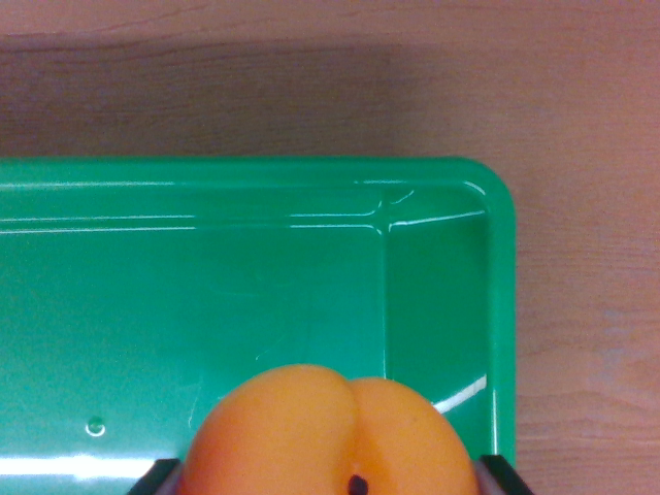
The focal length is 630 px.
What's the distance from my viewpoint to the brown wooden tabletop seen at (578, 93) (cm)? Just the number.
38.5
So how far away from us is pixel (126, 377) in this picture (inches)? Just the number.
14.6
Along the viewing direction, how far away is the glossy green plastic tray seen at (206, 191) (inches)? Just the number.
9.8
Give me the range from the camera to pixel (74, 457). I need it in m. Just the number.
0.372
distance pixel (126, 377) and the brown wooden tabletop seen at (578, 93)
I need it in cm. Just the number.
31.9
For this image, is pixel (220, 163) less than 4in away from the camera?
No.
